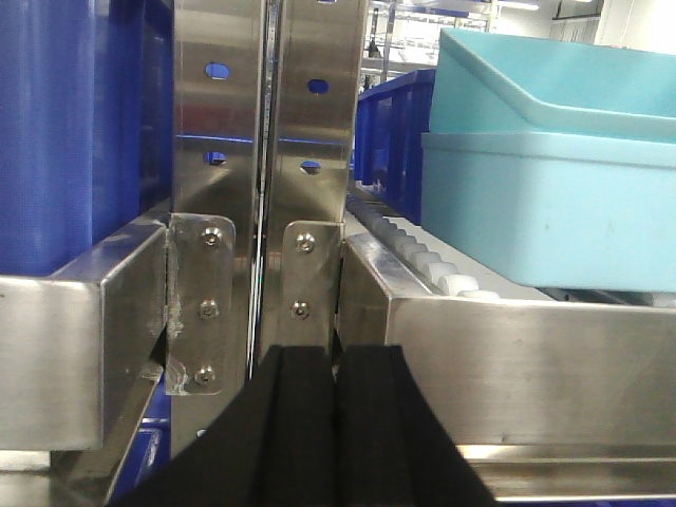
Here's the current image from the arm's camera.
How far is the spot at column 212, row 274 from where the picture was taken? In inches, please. 12.3 inches
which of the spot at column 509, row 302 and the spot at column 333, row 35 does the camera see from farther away The spot at column 333, row 35
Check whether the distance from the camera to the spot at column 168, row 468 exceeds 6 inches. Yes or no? No
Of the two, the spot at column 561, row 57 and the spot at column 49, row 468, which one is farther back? The spot at column 561, row 57
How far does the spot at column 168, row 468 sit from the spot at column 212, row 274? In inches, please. 9.6 inches
